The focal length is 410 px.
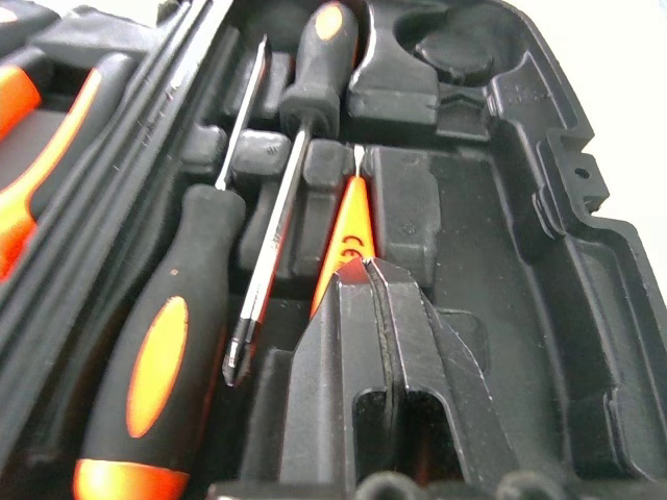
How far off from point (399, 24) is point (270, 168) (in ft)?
0.367

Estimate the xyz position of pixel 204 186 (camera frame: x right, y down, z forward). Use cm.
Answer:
(-3.7, -1.9, 12.0)

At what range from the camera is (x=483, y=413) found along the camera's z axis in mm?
57

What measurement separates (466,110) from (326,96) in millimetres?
59

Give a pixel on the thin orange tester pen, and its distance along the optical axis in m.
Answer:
(348,225), 0.117 m

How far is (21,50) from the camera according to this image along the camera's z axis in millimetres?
156

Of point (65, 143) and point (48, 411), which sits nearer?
point (48, 411)

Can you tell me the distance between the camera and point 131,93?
0.138 meters

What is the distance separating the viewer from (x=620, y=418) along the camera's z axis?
0.295 feet

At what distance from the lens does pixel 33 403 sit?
0.265ft

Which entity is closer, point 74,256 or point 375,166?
point 74,256

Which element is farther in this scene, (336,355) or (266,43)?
(266,43)

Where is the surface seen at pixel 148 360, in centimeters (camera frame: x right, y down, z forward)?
(-4.0, 2.4, 8.9)

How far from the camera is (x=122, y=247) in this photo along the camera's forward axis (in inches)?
4.17

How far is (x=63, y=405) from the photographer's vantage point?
0.084 m

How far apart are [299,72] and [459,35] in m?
0.089

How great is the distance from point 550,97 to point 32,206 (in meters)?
0.177

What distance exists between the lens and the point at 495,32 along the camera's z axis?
190mm
